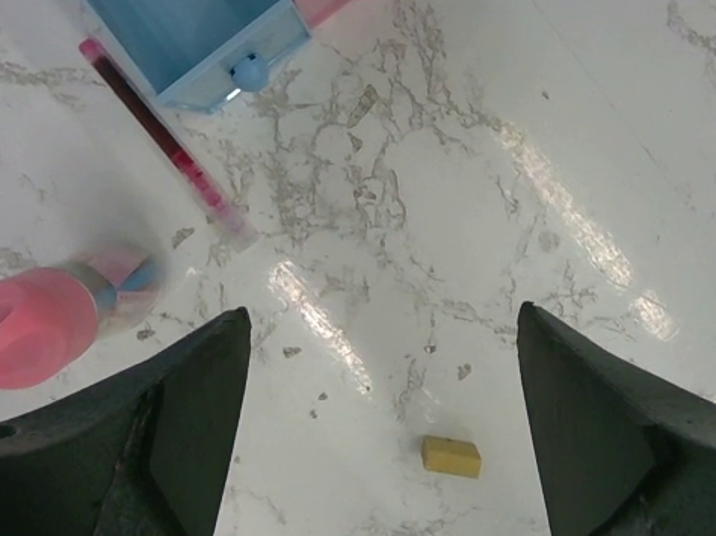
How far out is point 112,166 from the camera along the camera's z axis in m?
0.34

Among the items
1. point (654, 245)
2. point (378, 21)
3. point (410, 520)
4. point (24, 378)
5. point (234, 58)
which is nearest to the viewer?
point (24, 378)

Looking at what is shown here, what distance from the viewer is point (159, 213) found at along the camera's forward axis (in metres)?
0.34

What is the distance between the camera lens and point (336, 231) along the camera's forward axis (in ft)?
1.13

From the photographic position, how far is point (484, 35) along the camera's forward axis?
327 mm

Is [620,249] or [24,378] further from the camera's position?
[620,249]

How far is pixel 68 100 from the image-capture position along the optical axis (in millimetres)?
331

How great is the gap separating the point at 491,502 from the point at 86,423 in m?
0.34

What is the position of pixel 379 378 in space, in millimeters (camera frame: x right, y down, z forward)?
(13, 66, 359)

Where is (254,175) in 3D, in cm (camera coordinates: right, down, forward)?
(-5.9, -5.3, 33.9)

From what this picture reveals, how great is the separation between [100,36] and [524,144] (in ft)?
0.80

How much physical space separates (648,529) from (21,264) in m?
0.36

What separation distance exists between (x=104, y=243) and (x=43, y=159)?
5.7cm

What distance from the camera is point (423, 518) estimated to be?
374 millimetres

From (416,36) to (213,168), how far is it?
5.37 inches

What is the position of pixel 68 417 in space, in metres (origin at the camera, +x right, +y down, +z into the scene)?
(-0.040, 0.021, 0.085)

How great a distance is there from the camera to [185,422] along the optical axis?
106 mm

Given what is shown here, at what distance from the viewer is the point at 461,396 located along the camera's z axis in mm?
361

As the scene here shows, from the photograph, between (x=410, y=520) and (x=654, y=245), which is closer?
(x=654, y=245)

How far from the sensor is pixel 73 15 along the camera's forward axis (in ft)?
1.06

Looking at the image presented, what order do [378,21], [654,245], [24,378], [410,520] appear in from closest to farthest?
[24,378], [378,21], [654,245], [410,520]

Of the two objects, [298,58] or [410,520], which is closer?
[298,58]

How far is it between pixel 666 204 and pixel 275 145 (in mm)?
234
